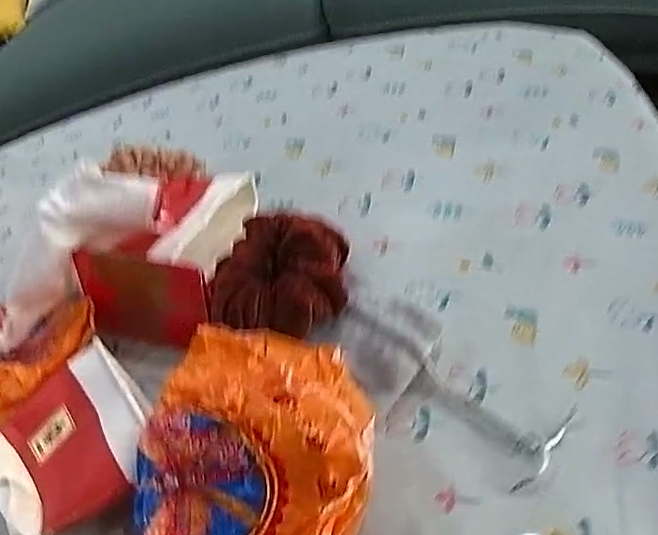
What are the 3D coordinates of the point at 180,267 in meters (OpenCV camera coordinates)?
(-0.068, -0.002, 0.264)

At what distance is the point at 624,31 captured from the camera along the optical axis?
0.76m

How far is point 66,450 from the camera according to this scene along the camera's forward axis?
23.7cm

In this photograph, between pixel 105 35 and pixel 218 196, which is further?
pixel 105 35

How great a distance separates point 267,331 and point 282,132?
0.20 metres

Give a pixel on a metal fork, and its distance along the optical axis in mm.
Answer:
[512, 436], 224 mm

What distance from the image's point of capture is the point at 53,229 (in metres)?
0.28

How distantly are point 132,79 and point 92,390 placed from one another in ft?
2.45

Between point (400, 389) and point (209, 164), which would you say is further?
point (209, 164)

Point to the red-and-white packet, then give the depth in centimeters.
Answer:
(68,450), 23.6 centimeters

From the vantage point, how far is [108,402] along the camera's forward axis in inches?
9.42

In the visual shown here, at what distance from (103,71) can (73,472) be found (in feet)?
2.64

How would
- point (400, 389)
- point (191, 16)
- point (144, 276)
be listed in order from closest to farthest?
point (400, 389), point (144, 276), point (191, 16)

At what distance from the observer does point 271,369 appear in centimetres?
23.4

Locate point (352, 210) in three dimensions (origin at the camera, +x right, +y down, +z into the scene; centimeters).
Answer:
(1.3, -3.3, 33.8)

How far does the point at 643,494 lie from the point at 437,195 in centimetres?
19.6

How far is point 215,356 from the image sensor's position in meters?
0.24

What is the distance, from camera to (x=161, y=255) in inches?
11.50

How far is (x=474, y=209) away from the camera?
31.4cm

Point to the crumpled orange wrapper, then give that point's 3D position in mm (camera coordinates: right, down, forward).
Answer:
[276, 461], at (-20, 72, 209)

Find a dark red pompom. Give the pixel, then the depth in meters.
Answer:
(283, 272), 0.274 meters
